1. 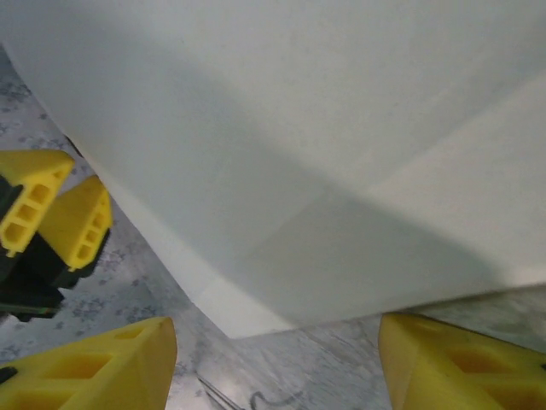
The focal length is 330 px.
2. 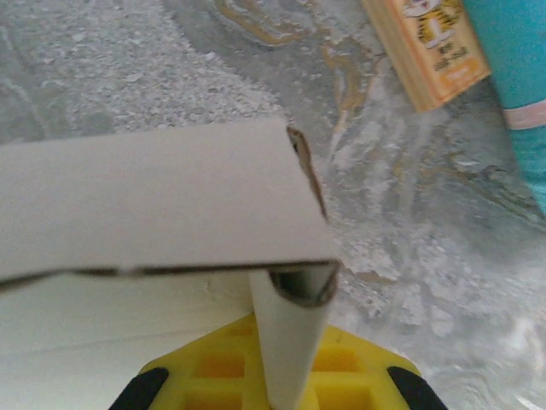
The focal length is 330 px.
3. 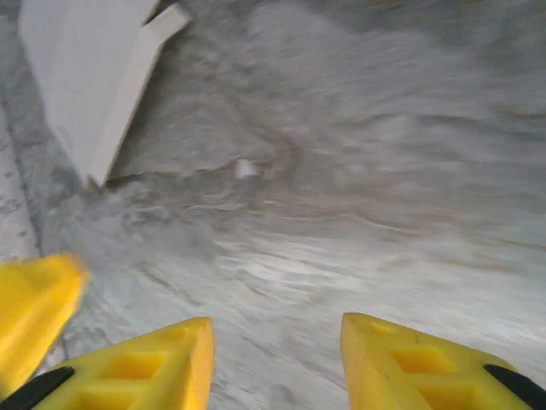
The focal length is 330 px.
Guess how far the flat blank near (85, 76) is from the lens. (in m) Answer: 0.375
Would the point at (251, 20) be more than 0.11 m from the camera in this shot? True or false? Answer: true
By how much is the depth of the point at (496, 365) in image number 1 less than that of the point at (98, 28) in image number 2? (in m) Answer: 0.053
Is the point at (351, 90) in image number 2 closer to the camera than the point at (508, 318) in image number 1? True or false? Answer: false
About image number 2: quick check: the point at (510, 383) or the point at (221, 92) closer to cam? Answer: point at (221, 92)
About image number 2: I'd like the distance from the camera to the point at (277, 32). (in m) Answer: 0.132
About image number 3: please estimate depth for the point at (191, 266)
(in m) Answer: 0.363
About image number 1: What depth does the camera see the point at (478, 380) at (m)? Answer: 0.059
